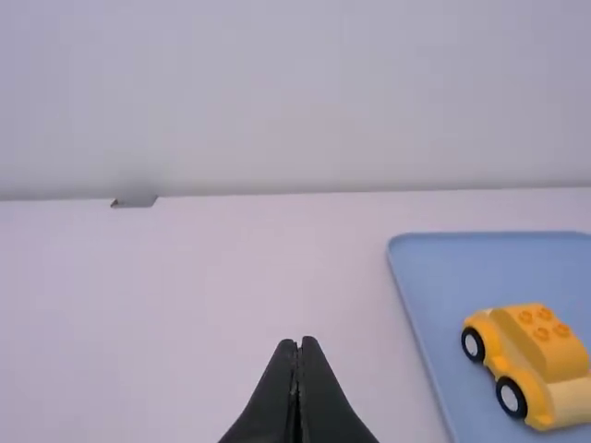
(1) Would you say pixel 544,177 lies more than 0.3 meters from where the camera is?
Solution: Yes.
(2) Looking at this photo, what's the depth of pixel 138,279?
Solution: 0.408 meters.
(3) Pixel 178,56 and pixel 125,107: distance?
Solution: 0.112 meters.
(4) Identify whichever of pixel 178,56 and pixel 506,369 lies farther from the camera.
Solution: Pixel 178,56.
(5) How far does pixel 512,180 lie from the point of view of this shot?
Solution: 0.597 meters.
